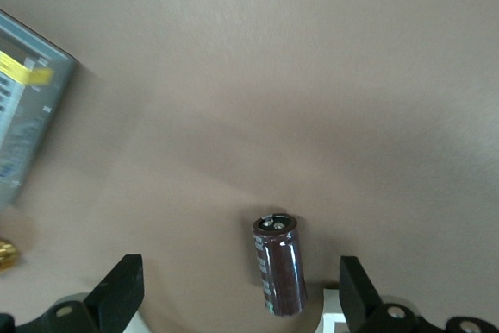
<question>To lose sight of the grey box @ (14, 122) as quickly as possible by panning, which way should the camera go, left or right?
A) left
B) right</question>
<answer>B</answer>
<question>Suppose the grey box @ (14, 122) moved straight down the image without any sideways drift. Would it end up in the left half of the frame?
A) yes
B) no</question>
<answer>A</answer>
